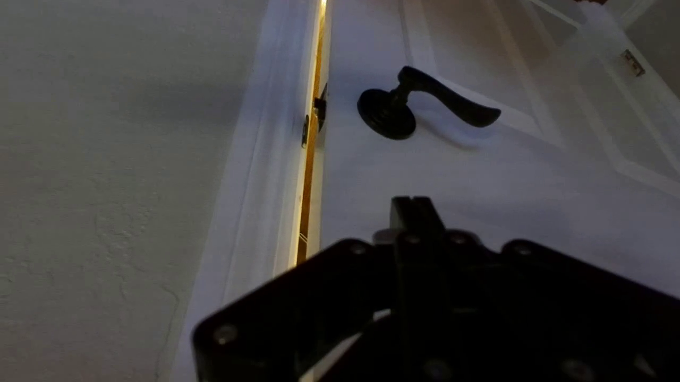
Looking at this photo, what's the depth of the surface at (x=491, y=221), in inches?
16.2 inches.

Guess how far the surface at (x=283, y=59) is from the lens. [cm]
46.6 centimeters.

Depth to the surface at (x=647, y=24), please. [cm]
119.6 centimeters.

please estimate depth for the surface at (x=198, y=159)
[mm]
335 millimeters.

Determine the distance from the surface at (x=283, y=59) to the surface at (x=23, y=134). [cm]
26.9 centimeters.

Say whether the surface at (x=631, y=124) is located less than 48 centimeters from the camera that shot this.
No.

